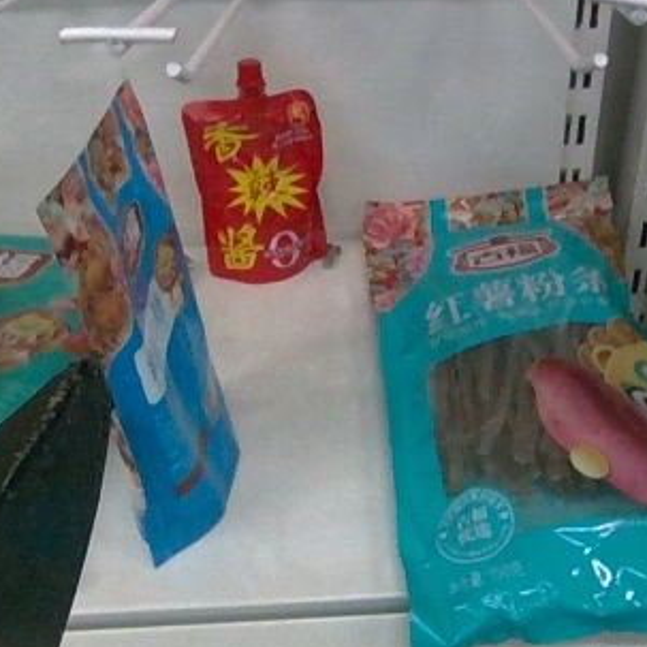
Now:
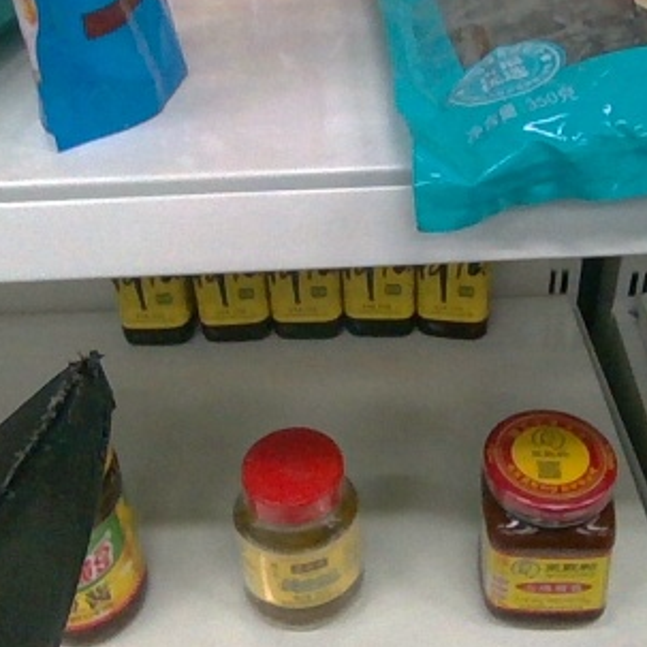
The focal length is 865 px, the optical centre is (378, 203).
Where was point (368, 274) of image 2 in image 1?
hidden
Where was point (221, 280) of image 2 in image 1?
hidden
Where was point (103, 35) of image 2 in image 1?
[188, 491]
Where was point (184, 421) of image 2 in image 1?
hidden
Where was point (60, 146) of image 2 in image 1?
[157, 560]
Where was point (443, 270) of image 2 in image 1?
hidden
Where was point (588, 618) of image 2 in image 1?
out of view
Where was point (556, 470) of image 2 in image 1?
out of view
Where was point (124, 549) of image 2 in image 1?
out of view
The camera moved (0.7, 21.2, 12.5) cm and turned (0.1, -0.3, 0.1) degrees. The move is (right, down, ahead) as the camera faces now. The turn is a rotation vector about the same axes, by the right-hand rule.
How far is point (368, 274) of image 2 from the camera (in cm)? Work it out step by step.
Same point in image 1: hidden, so can't triangulate
Depth ~ 68.9 cm
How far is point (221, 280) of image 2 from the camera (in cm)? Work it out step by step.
Same point in image 1: hidden, so can't triangulate
Depth ~ 68.5 cm
